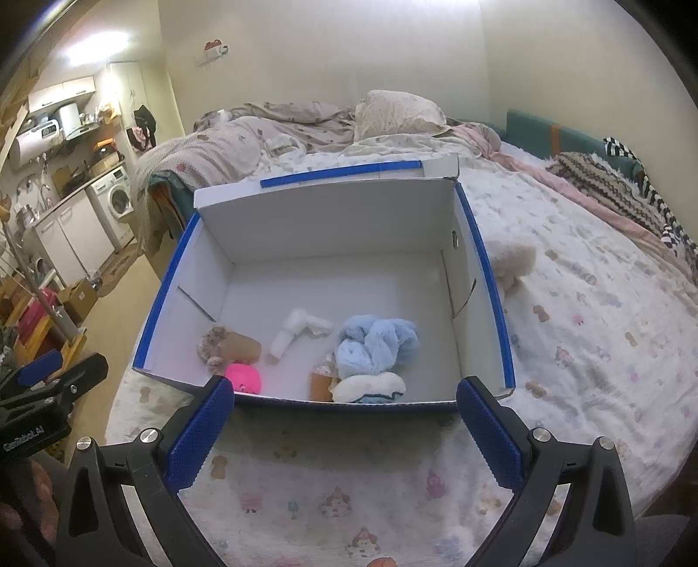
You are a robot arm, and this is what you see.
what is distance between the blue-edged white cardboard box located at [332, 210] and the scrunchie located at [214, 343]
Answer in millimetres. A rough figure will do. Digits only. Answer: 228
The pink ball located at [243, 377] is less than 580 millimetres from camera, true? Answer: Yes.
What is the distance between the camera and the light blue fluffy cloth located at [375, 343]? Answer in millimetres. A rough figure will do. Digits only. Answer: 236
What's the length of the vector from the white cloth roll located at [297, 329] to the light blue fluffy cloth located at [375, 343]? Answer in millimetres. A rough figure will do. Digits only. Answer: 129
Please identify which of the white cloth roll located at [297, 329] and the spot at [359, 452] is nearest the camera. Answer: spot at [359, 452]
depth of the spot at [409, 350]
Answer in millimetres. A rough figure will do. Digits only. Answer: 258
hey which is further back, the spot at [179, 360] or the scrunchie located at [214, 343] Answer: scrunchie located at [214, 343]
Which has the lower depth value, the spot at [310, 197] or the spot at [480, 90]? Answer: spot at [310, 197]
